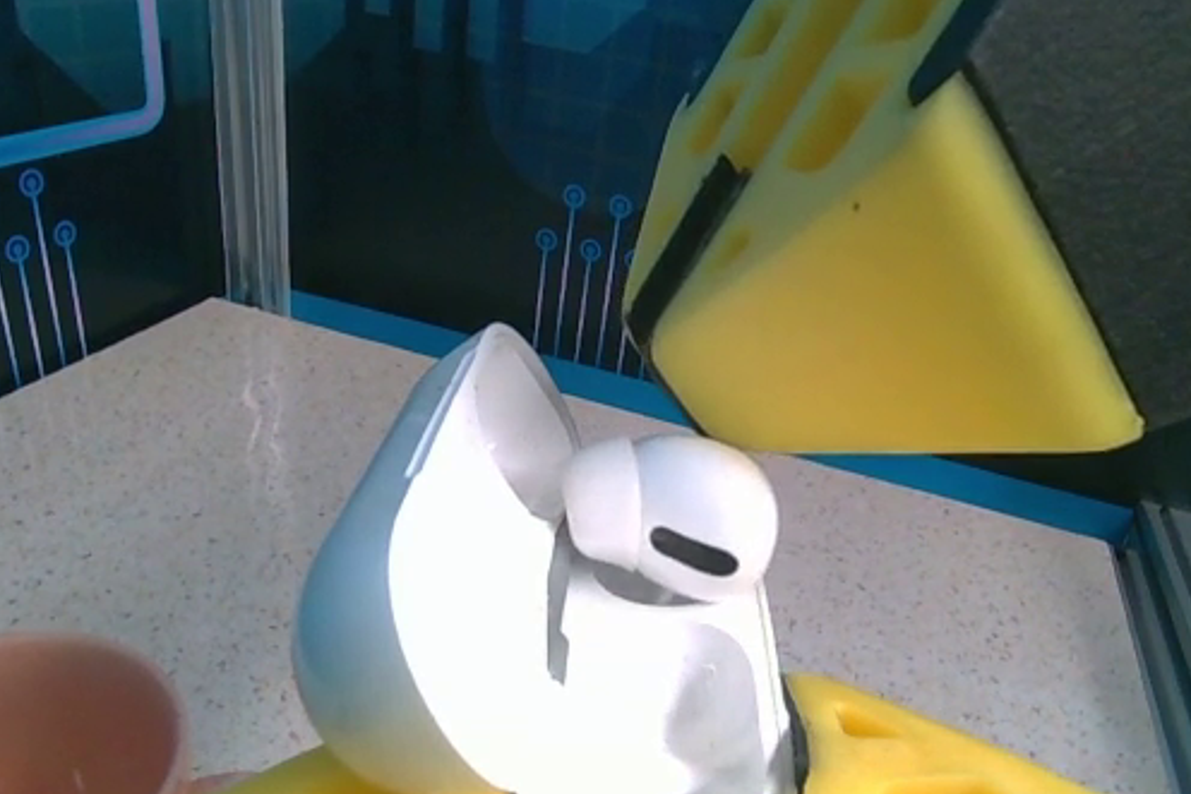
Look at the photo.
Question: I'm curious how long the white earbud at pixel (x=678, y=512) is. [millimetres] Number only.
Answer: 19

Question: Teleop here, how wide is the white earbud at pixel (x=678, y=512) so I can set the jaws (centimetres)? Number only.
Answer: 1.3

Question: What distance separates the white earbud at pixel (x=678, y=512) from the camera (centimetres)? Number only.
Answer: 7.8

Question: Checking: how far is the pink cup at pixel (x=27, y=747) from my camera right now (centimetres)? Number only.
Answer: 33.1

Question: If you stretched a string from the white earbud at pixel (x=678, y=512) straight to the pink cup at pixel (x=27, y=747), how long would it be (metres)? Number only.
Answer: 0.358

